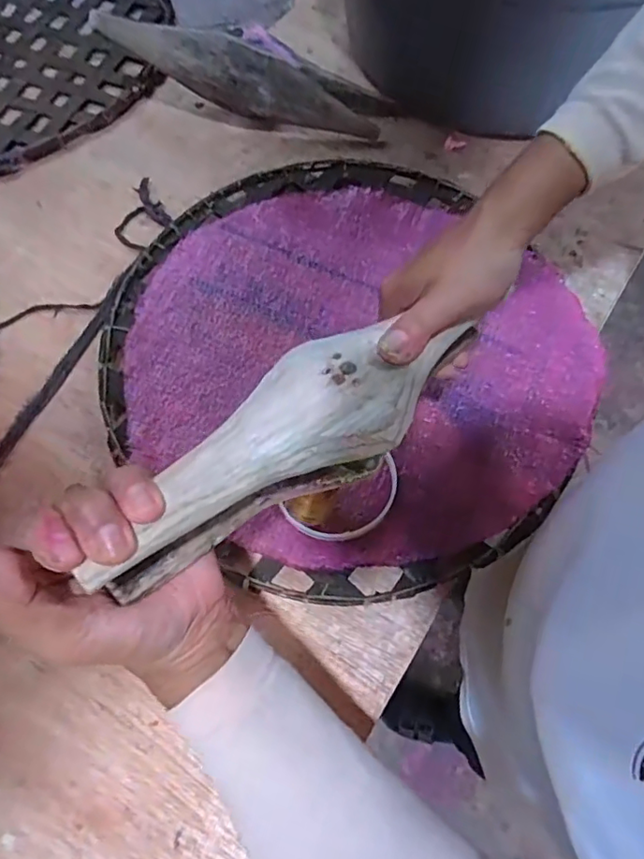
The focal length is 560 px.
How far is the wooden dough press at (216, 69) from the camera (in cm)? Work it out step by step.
Edge pixels: (94, 13), (377, 139)
Real span ≈ 28.8 cm
Span in the image = √((377 − 94)² + (139 − 13)²) = 310 px
Depth = focal length × real span / span in the image = 560 × 28.8 / 310 = 52.0 cm
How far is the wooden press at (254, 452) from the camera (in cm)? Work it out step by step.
Edge pixels: (75, 589), (474, 323)
Real span ≈ 23.1 cm
Span in the image = √((474 − 75)² + (589 − 323)²) = 480 px
Depth = focal length × real span / span in the image = 560 × 23.1 / 480 = 26.9 cm
